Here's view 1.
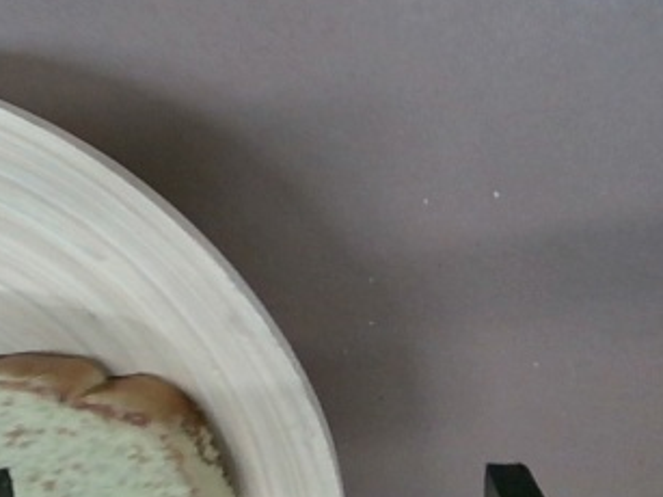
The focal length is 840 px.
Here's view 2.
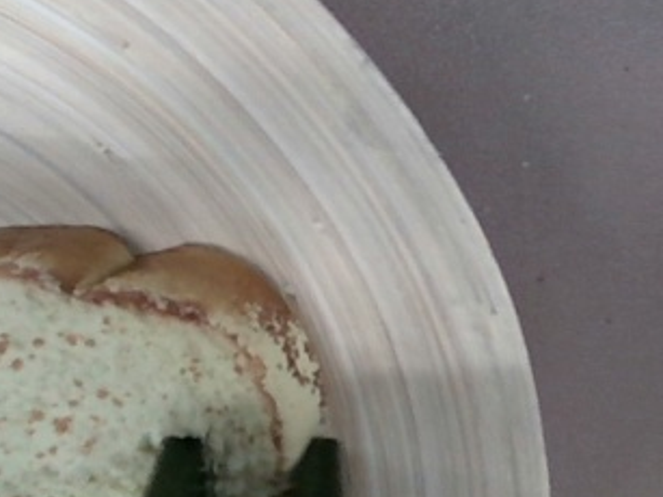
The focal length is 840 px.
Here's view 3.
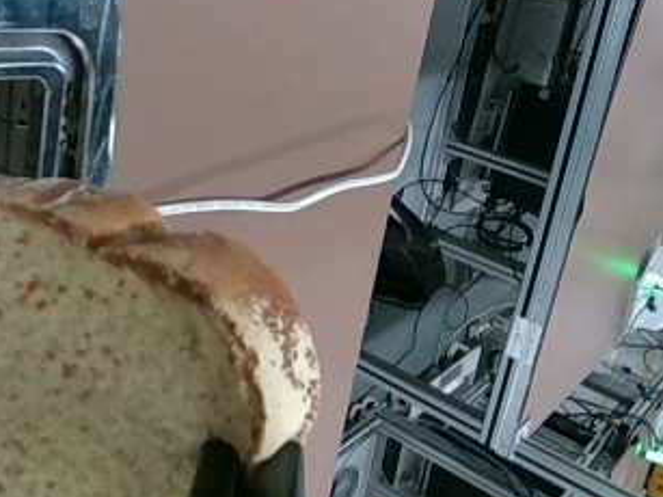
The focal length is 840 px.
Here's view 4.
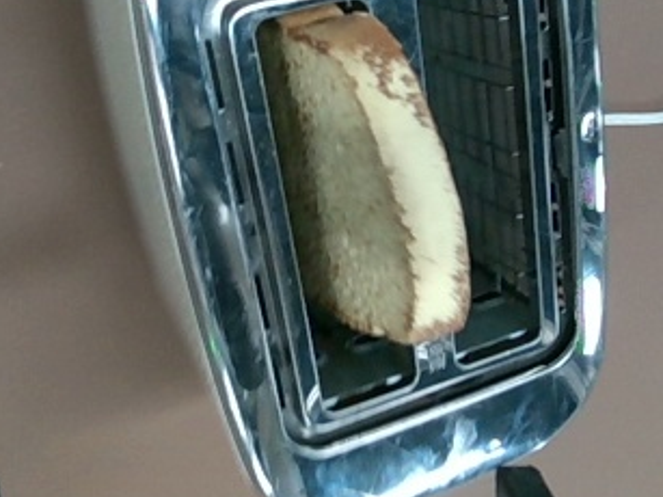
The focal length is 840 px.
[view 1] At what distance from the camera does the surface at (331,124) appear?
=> approx. 0.256 m
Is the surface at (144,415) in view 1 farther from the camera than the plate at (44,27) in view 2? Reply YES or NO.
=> YES
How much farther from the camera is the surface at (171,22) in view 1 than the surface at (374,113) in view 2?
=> 0.110 m
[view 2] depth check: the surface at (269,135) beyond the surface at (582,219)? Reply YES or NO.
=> NO
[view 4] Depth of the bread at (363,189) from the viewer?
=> approx. 0.235 m
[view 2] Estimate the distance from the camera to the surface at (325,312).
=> approx. 0.156 m
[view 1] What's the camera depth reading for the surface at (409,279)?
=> approx. 0.268 m
